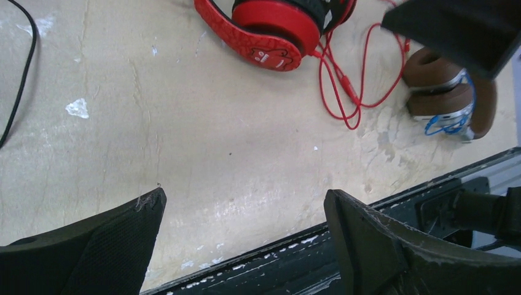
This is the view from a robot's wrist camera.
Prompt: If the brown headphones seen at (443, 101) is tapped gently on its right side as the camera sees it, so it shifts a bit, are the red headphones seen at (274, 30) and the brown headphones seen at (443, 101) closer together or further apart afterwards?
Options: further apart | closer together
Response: closer together

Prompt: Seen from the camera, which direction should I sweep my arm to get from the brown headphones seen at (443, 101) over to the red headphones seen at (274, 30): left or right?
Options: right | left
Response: left

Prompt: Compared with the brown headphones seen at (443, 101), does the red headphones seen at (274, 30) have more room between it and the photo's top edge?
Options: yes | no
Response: no

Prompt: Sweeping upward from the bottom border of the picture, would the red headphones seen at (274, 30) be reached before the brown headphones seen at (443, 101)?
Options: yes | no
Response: no

